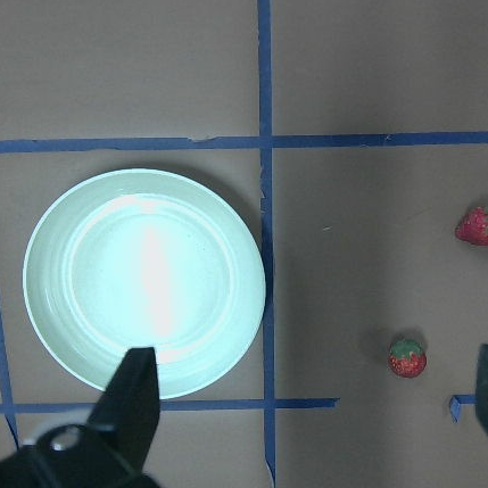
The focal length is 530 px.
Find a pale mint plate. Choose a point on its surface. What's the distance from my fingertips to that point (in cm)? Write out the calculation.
Where the fingertips would meet: pixel (316, 360), depth ~ 15.9 cm
Pale mint plate: pixel (140, 261), depth ~ 44.9 cm
Forward = object depth - fingertip depth = 44.9 - 15.9 = 29.0 cm
Right of the fingertips ~ -12.7 cm
Down from the fingertips ~ -1.3 cm
Total distance = sqrt(forward**2 + right**2 + down**2) = sqrt(29.0**2 + (-12.7)**2 + (-1.3)**2) = 31.7 cm
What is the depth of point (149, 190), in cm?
43.0
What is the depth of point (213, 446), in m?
0.49
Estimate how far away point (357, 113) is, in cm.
43.0
